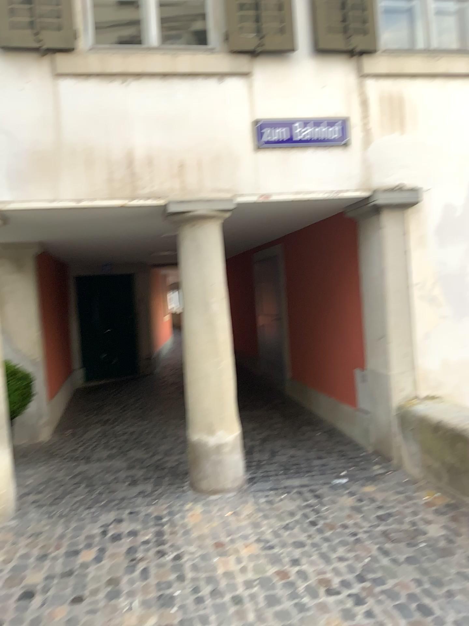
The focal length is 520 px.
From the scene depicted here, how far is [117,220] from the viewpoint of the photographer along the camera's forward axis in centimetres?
422

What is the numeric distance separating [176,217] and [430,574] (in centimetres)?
296

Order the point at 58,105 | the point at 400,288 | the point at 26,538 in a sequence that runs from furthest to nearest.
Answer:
the point at 400,288, the point at 58,105, the point at 26,538

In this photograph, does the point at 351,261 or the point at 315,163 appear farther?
the point at 351,261

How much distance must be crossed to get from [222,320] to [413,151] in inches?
82.3

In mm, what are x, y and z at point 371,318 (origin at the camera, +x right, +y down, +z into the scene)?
(1149, 57, 4410)

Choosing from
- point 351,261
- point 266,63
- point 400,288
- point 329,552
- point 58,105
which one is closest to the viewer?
point 329,552

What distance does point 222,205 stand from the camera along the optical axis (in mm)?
3916

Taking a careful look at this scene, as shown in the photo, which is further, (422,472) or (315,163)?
(315,163)

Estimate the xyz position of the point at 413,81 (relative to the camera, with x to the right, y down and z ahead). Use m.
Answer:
(1.45, -1.88, 4.25)

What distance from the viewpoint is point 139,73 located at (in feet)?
12.6

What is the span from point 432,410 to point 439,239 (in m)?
1.38

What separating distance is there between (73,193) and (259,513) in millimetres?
2612

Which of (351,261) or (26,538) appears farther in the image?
(351,261)

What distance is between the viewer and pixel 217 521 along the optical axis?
11.5 ft

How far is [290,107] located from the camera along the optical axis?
4070 mm

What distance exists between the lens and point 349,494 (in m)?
3.84

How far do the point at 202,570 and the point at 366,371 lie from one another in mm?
2294

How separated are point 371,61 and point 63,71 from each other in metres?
2.37

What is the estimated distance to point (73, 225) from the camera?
438 cm

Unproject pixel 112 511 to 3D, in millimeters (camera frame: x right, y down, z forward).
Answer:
(-888, 1440, 3760)

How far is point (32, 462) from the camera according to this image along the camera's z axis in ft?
15.9

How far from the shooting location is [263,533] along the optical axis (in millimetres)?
3318
